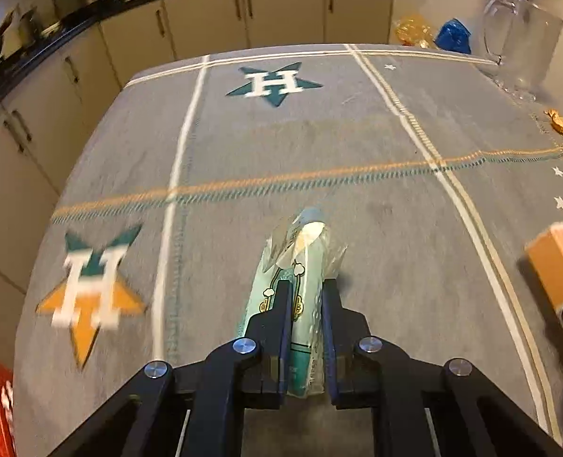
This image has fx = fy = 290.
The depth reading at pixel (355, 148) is 22.5 cm.
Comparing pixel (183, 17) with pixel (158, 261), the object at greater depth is pixel (183, 17).
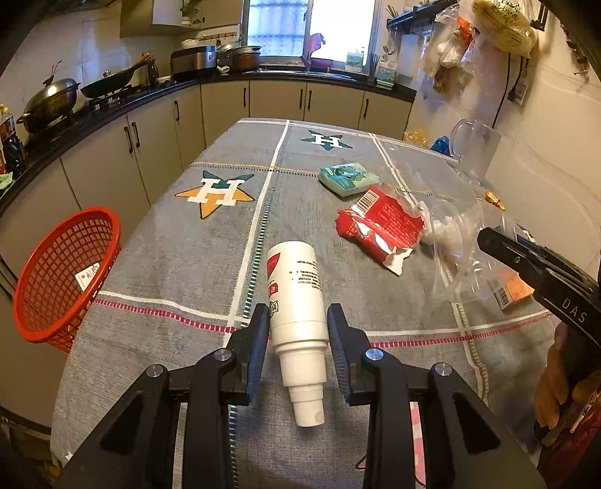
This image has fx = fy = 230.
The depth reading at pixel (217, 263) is 19.6 cm.
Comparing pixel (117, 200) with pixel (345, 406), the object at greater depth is pixel (117, 200).
